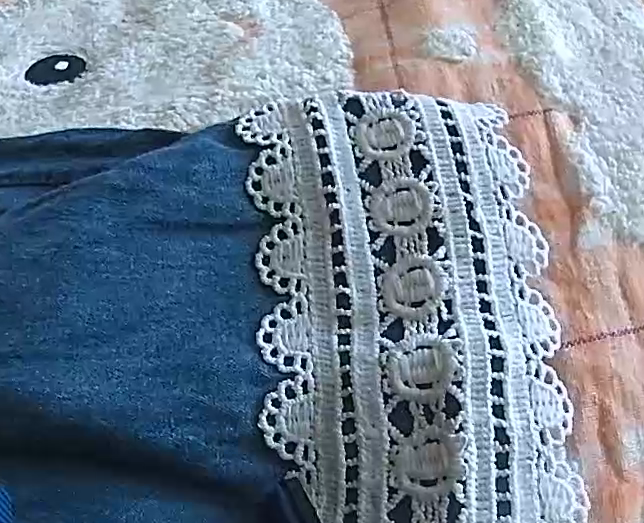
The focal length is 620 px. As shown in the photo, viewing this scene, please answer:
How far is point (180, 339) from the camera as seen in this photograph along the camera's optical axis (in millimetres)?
128

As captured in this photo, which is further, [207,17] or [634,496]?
[207,17]

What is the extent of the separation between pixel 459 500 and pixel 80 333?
88 mm

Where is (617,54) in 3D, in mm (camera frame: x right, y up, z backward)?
(116, 78, -203)

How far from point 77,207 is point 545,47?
17.0 cm

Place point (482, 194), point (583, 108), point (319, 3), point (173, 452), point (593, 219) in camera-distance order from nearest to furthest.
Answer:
point (173, 452) < point (482, 194) < point (593, 219) < point (583, 108) < point (319, 3)

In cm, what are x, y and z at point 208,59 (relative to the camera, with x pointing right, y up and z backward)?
(-3.9, 7.7, -22.2)

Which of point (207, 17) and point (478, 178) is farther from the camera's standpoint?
point (207, 17)

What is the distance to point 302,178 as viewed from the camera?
143mm

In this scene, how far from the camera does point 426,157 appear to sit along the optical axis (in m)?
0.143

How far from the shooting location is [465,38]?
8.24 inches

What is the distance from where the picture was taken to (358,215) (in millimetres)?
138

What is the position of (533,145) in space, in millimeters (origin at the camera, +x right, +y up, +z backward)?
(66, 36, -179)

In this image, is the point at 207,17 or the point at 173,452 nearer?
the point at 173,452

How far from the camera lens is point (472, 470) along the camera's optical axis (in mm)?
112

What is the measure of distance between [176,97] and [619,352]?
160 mm

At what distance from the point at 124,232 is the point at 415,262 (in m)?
0.065

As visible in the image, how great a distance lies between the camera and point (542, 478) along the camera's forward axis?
0.114 meters

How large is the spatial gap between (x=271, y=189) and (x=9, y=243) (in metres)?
0.064

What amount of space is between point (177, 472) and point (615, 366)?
4.17 inches

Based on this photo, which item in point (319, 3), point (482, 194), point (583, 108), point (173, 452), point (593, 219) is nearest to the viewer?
point (173, 452)

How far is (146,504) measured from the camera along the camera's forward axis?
11.7cm

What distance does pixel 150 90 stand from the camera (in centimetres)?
21.5
